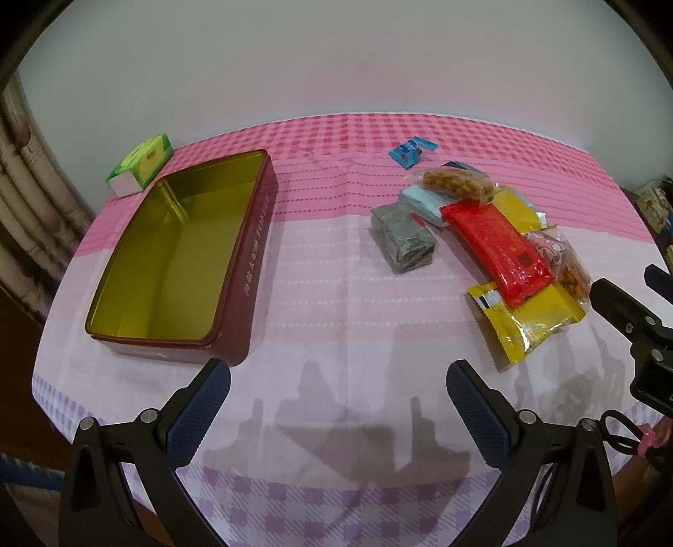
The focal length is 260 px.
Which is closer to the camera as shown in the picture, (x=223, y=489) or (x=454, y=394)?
(x=454, y=394)

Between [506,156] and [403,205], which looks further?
[506,156]

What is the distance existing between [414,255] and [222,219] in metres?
0.22

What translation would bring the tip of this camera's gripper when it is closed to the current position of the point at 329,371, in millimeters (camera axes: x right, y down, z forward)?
(-5, 28, 48)

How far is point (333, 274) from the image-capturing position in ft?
0.74

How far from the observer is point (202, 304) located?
0.22m

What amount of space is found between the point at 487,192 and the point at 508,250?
5.8 centimetres

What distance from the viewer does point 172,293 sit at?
23.1 cm

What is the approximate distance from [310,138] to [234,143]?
0.15 meters

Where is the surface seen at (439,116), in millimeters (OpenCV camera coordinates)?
(199, -326, 396)

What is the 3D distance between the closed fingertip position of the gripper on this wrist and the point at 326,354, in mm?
59

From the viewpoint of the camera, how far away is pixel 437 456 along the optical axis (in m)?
0.14

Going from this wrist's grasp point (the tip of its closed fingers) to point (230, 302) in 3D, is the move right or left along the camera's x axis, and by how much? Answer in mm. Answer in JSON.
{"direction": "left", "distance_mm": 74}

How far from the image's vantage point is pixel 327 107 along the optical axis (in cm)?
41.1

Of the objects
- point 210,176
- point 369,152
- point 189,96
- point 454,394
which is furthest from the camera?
point 189,96

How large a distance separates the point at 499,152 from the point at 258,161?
1.201 feet

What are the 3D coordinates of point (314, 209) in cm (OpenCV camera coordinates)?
(-2.5, -8.2, 27.3)

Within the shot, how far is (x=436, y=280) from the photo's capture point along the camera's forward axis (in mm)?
210

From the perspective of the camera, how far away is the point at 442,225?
231mm

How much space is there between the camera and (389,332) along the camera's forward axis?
0.625 ft

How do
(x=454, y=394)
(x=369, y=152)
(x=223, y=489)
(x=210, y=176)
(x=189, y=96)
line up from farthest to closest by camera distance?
(x=189, y=96) → (x=369, y=152) → (x=210, y=176) → (x=223, y=489) → (x=454, y=394)

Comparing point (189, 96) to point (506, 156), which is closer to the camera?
point (506, 156)

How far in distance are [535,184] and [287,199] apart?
1.161 feet

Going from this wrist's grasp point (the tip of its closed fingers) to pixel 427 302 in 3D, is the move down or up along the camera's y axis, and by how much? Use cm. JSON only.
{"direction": "up", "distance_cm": 2.0}

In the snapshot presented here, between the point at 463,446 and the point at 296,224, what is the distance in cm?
25.1

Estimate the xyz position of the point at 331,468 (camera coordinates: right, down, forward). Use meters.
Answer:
(-0.004, 0.122, 0.141)

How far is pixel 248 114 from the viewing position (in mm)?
415
